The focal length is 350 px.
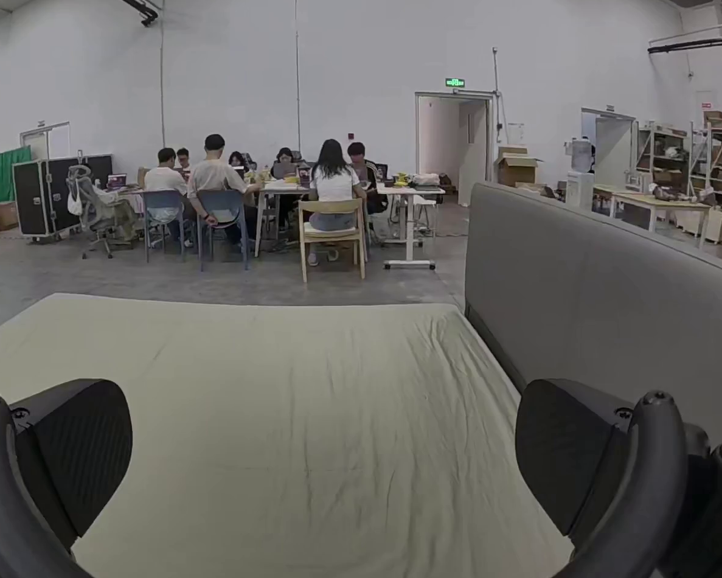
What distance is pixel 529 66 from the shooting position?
16.918 ft

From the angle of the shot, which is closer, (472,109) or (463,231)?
(463,231)

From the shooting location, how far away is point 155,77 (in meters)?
4.655

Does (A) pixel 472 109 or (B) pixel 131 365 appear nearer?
(B) pixel 131 365

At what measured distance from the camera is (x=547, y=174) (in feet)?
19.745

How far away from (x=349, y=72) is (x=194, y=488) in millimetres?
5976

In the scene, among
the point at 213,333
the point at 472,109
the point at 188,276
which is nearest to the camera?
the point at 213,333

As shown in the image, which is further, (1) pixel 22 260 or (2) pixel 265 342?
(1) pixel 22 260

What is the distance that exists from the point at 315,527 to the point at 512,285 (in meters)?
0.792

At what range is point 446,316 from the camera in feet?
4.460

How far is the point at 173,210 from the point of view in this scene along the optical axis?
3.208m

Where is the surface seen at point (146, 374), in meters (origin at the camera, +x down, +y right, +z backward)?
(0.289, -0.638, -0.915)

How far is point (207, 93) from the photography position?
490.5 cm

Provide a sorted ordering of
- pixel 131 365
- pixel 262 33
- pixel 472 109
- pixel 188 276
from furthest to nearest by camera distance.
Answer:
pixel 472 109, pixel 262 33, pixel 188 276, pixel 131 365

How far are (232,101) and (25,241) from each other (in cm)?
448.2

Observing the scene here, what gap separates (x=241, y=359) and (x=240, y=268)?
2.465 m

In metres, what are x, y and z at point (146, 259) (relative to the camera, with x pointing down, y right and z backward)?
(-0.255, -2.435, -3.439)

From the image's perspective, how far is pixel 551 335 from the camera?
29.79 inches

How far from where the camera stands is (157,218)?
320.4cm

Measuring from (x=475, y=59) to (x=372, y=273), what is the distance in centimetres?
471.5

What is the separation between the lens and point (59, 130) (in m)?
4.745

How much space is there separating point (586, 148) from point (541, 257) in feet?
13.922

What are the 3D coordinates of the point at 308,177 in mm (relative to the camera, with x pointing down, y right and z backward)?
(-1159, -547, -3448)
